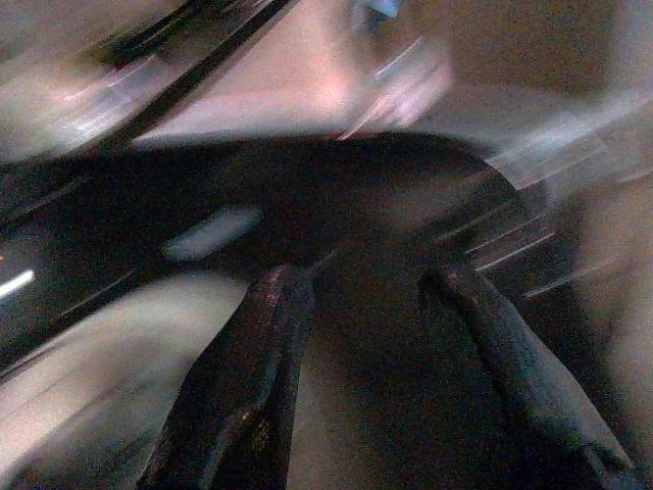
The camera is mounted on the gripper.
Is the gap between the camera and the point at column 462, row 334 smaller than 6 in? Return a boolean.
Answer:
true
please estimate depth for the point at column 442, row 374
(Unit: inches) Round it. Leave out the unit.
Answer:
3
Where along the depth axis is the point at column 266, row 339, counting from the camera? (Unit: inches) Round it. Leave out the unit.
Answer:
3
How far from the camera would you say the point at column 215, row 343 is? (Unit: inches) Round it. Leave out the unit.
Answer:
3
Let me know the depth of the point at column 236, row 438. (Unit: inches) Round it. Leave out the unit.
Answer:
2
